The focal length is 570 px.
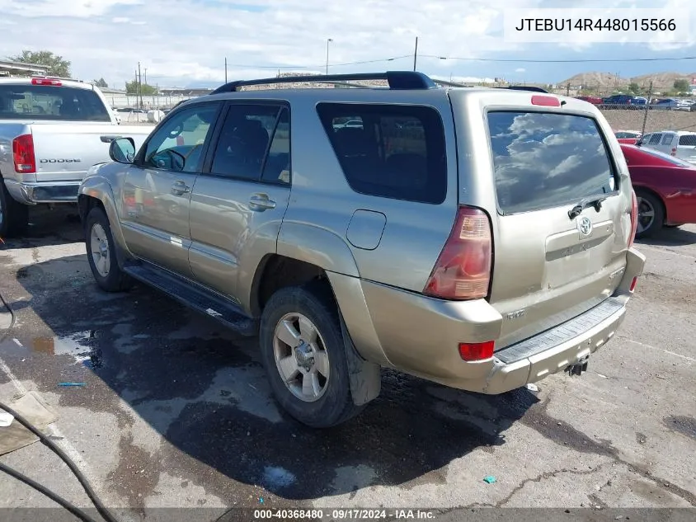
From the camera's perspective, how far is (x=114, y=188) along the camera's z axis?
5.11m

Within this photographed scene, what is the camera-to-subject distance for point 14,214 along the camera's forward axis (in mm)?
7476

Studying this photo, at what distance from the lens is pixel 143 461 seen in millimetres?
3056

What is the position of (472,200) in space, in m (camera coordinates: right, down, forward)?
(0.56, -0.27, 2.54)

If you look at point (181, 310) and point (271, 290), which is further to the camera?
point (181, 310)

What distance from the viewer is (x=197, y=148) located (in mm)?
4200

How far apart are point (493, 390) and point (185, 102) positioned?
3230 millimetres

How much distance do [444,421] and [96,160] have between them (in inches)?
221

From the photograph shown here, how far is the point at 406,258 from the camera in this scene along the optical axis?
8.66ft

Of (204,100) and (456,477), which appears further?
(204,100)

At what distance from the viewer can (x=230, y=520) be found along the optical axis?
2649 mm

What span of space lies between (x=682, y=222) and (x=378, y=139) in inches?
292

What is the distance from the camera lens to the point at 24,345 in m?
4.46

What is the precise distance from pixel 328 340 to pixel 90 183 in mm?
3574

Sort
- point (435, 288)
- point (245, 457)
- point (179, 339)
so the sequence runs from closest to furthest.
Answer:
point (435, 288) < point (245, 457) < point (179, 339)

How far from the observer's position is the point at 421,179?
2.71 m

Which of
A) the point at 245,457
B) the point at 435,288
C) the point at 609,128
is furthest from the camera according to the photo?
the point at 609,128

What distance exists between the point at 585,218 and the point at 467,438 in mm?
1444

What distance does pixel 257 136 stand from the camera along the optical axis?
373cm

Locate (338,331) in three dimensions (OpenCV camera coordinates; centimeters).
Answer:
(-5, 38, 306)

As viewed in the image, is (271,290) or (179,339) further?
(179,339)

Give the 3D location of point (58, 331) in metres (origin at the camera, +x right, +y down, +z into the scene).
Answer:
(-2.41, 0.59, 4.73)

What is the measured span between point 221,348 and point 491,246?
8.67 ft
